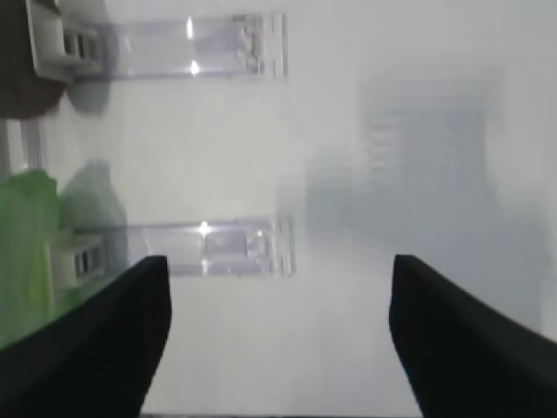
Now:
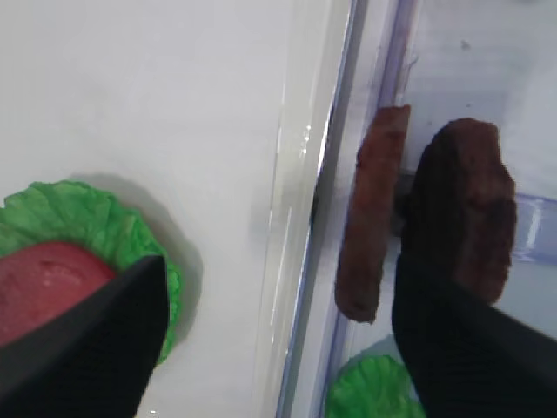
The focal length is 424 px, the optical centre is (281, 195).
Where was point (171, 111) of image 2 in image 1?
out of view
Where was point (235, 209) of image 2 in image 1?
out of view
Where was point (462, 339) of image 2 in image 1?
on the gripper
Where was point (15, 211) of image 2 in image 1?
out of view
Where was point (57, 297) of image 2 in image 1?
out of view
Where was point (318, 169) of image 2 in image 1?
out of view
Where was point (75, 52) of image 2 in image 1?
out of view
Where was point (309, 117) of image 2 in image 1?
out of view
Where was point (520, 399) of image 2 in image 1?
on the gripper
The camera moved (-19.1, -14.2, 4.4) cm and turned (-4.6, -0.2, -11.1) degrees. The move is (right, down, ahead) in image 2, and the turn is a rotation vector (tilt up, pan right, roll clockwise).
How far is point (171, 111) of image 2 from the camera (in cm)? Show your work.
Same point in image 1: out of view, so can't triangulate
Depth ≈ 22.9 cm
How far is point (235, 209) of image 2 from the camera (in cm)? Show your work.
Same point in image 1: out of view, so can't triangulate
Depth ≈ 23.4 cm
